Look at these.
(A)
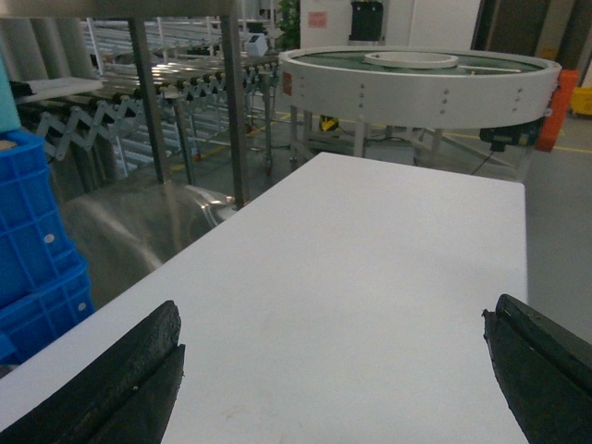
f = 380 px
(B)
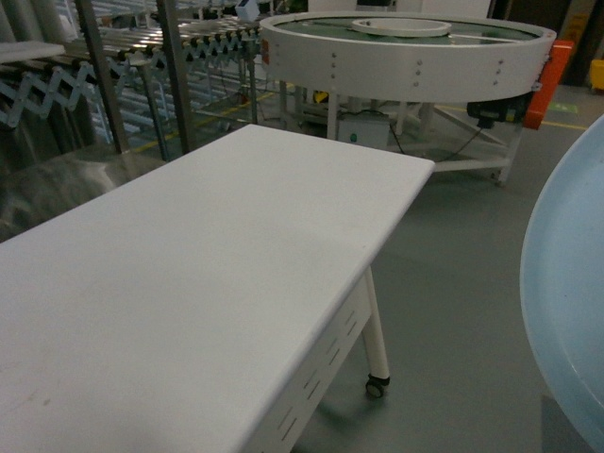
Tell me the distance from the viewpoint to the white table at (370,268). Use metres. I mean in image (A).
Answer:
0.56
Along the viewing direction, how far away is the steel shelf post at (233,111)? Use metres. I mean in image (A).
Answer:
1.14
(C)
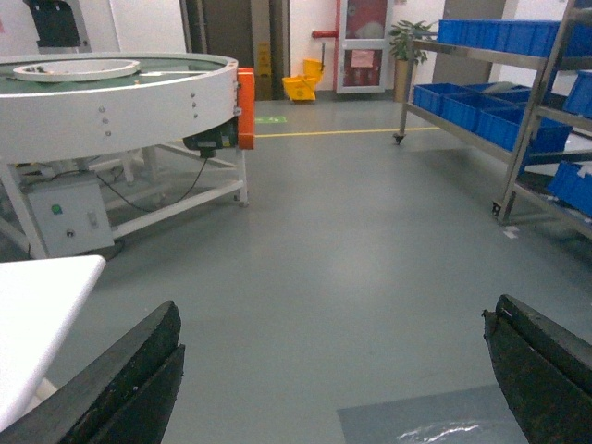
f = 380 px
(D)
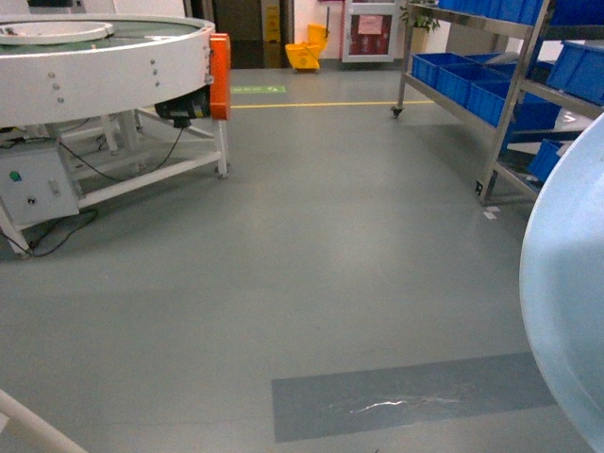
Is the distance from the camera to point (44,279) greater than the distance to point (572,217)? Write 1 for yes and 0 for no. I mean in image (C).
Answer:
0
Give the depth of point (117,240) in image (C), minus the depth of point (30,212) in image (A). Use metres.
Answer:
1.63
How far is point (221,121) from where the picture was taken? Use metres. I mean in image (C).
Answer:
1.86
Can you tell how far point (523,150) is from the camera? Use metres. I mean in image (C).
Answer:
1.98
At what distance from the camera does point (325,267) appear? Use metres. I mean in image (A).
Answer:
0.56
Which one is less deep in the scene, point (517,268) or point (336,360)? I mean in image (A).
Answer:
point (336,360)
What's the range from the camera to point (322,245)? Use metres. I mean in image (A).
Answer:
0.62
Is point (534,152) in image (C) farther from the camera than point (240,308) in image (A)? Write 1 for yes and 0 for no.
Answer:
1
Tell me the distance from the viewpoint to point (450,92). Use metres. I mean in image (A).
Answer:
1.66
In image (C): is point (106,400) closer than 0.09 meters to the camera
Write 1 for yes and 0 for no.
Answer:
1
